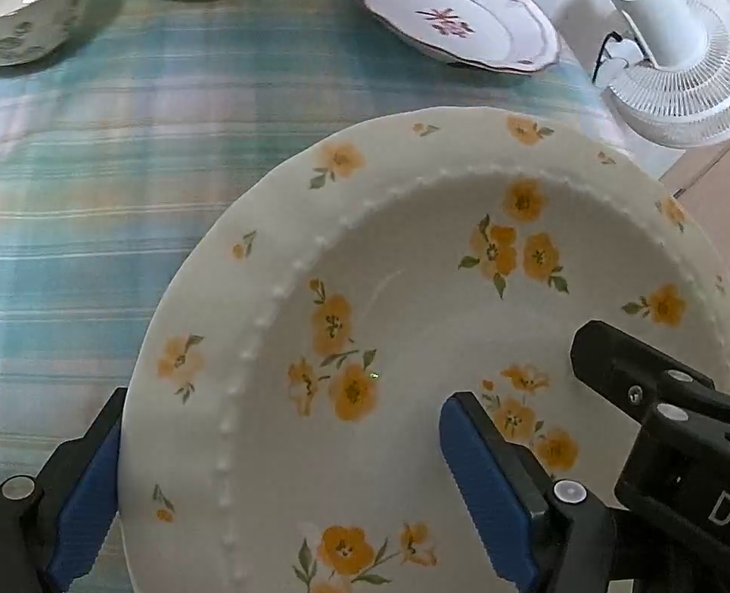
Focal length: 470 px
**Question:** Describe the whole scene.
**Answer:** A large cream plate with orange-yellow flowers and green leaves fills much of the view, with black and blue gripper fingers at its near side. It is above a table with a pastel plaid covering, where a smaller white dish with a pink floral design and part of a patterned bowl-like dish sit farther back. A white fan is in the top right corner.

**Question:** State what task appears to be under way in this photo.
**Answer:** The gripper appears to be picking up or placing a piece of dishware on a table.

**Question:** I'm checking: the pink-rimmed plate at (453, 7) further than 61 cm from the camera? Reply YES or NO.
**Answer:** NO

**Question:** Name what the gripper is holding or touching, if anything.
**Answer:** The gripper seems to be holding the cream plate with orange-yellow flowers, with its fingers around the near left part of it.

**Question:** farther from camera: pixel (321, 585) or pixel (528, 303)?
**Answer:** pixel (528, 303)

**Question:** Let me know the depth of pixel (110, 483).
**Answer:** 8.2 cm

